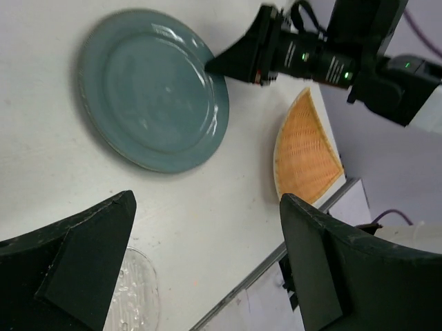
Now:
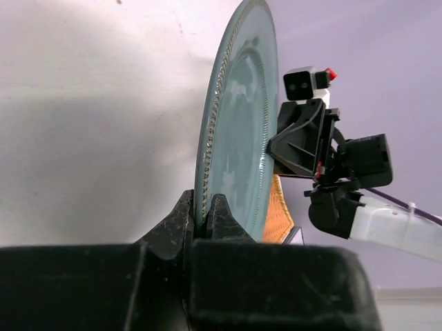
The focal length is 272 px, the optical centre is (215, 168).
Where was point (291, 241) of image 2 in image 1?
[348, 191]
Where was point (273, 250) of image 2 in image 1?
on the gripper
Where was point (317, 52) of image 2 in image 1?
out of view
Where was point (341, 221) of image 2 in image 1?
moved
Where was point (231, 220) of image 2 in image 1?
on the gripper
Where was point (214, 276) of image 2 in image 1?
on the gripper
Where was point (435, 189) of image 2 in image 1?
out of view
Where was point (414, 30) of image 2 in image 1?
out of view
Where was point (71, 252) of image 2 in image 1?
on the gripper
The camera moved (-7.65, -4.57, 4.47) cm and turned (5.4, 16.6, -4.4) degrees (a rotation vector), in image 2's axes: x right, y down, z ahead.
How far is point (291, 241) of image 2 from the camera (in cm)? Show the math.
Match in image 1: (348, 191)
Lens distortion: small
With the camera's turn undone = (348, 191) rotated by (-5.4, -16.6, 4.4) degrees = (259, 221)
Disparity in x = 259 - 291 = -32 px
Pixels from centre = 259 - 215 = 44 px
Depth = (focal length * move right - pixels from centre * move ahead) / disparity = (272 * (-7.65) - 44 * 4.47) / (-32) = (-2080.8 - 196.68) / (-32) = -2277.48 / (-32) = 71.2 cm
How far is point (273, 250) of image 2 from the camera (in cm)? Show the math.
Match in image 1: it moves with the camera, so can't triangulate
Depth by eye ≈ 3.4 cm
